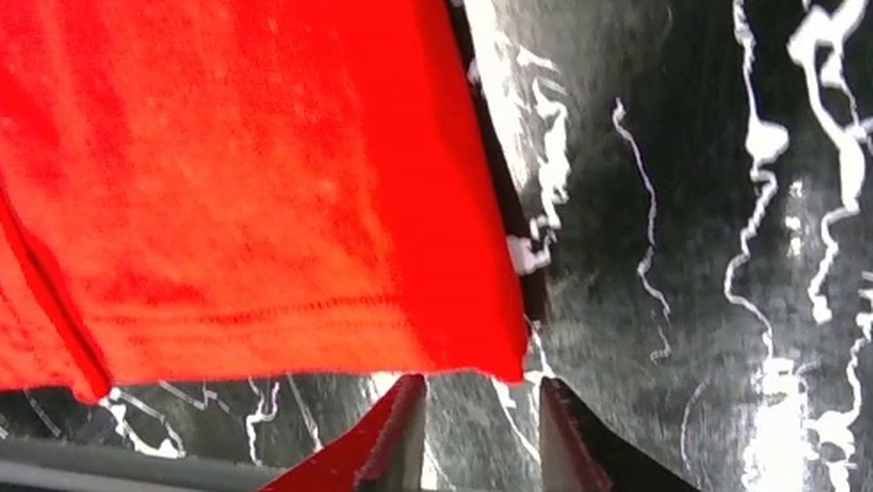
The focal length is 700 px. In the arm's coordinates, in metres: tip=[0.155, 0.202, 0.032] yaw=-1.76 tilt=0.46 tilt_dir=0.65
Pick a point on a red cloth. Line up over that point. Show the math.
Red cloth: pixel (199, 158)
Going straight down, the gripper lands at: (503, 354)
Offset right in the image ≈ -0.078 m
Offset up in the image ≈ 0.038 m
Image right, in the arm's axes = (cos(yaw), sin(yaw)) = (cos(-1.76), sin(-1.76)) = (-0.188, -0.982)
Image up, in the arm's axes = (-sin(yaw), cos(yaw)) = (0.982, -0.188)
Move = offset right * image right + offset up * image up = -0.078 * (-0.188, -0.982) + 0.038 * (0.982, -0.188) = (0.052, 0.069) m
New position = tip + move = (0.155, 0.202) + (0.052, 0.069) = (0.207, 0.271) m
Distance to move = sqrt(0.052^2 + 0.069^2) = 0.086 m
Lined up before the move (within 0.02 m)? 0.086 >= 0.02, so no
